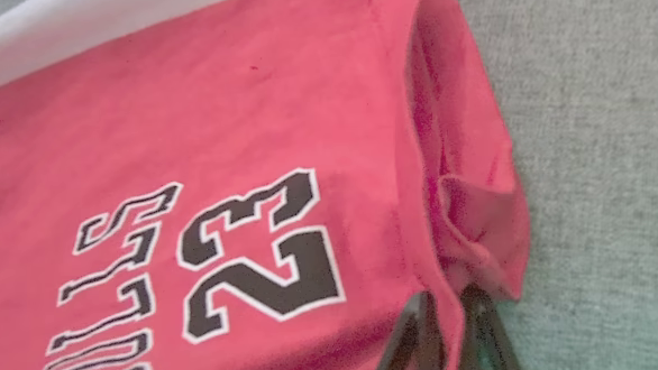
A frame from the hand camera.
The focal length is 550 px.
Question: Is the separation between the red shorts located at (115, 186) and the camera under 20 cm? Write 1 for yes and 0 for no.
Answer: 1

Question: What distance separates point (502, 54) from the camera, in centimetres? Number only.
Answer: 14

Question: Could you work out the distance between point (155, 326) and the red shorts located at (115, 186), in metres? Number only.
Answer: 0.05

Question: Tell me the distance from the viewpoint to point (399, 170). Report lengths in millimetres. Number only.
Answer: 105

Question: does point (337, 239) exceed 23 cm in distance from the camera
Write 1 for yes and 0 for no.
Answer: 0

